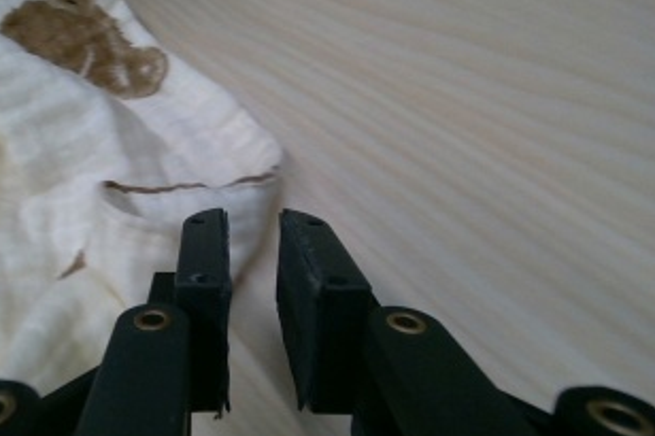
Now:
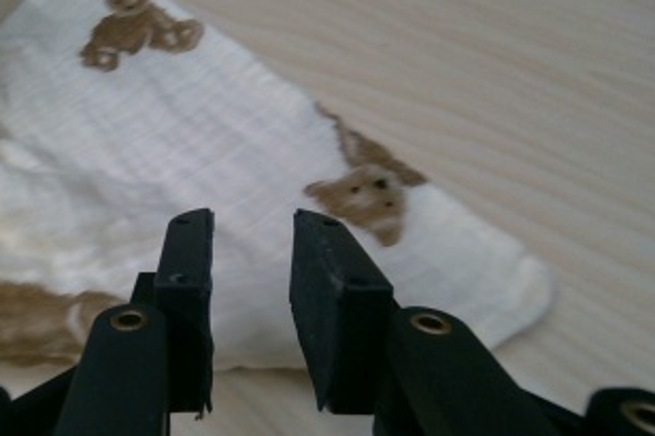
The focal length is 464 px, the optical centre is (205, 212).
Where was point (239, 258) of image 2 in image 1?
hidden
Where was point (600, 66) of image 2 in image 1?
out of view
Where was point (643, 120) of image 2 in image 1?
out of view
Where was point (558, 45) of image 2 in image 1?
out of view
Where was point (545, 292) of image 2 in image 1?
out of view
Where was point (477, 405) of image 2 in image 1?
on the gripper
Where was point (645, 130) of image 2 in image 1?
out of view
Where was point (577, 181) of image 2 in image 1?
out of view
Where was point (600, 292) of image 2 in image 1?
out of view
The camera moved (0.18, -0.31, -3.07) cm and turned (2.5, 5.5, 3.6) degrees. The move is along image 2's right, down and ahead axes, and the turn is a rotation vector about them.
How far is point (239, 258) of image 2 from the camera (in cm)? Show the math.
Match in image 1: hidden, so can't triangulate
Depth ~ 16.9 cm
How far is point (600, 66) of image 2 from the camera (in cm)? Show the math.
Match in image 1: out of view, so can't triangulate
Depth ~ 20.5 cm
